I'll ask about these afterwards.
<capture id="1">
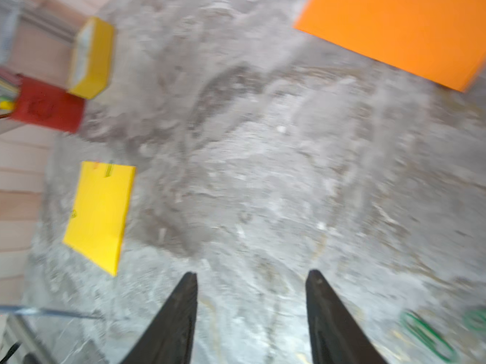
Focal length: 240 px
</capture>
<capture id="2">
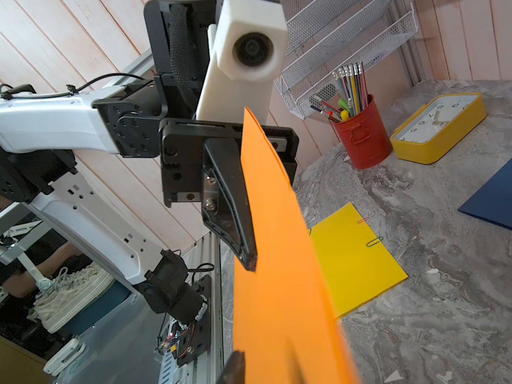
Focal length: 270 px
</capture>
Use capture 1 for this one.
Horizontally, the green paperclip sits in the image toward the right.
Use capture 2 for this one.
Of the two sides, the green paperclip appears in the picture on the right.
